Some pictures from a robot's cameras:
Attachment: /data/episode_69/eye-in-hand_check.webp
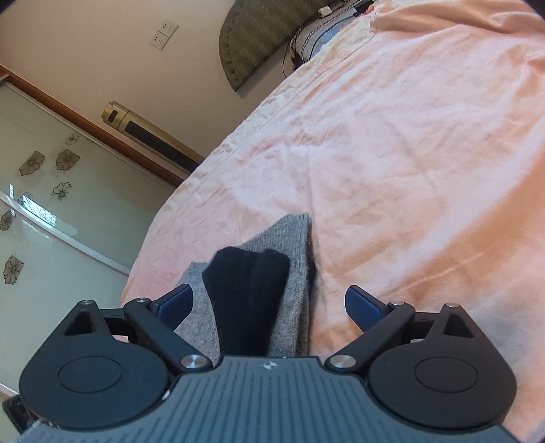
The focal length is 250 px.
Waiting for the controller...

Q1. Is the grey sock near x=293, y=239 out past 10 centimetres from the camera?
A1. Yes

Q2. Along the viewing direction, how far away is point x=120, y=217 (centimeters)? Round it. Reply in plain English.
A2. 123 centimetres.

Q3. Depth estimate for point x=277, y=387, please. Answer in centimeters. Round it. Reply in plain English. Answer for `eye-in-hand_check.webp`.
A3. I'd estimate 5 centimetres.

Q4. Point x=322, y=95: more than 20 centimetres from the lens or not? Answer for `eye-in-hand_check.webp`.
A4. Yes

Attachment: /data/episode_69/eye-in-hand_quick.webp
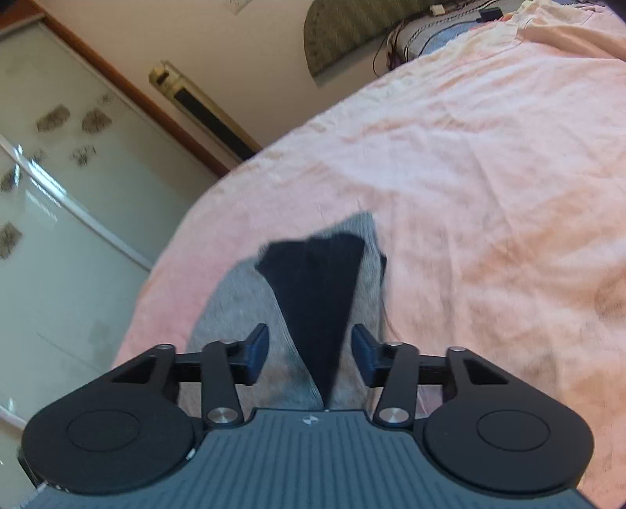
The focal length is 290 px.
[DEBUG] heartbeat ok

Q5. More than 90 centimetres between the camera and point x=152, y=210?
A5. Yes

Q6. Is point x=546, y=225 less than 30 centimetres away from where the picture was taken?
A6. Yes

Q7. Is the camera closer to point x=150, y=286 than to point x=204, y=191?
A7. Yes

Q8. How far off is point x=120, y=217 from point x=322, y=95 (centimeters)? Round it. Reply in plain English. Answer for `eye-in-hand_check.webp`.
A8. Close to 127 centimetres.

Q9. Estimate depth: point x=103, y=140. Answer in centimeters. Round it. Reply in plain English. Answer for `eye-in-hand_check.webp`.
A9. Depth: 132 centimetres.

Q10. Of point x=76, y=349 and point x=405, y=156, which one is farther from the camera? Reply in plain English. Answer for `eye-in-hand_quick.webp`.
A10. Farther: point x=76, y=349

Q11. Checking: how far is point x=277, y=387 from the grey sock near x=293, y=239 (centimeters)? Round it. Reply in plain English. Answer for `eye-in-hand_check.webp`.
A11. The distance is about 16 centimetres.

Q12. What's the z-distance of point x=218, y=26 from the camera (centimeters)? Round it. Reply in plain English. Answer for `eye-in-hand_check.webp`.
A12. Estimated at 94 centimetres.

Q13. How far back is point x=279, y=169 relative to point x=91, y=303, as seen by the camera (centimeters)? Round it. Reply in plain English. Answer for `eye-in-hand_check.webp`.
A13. 25 centimetres.

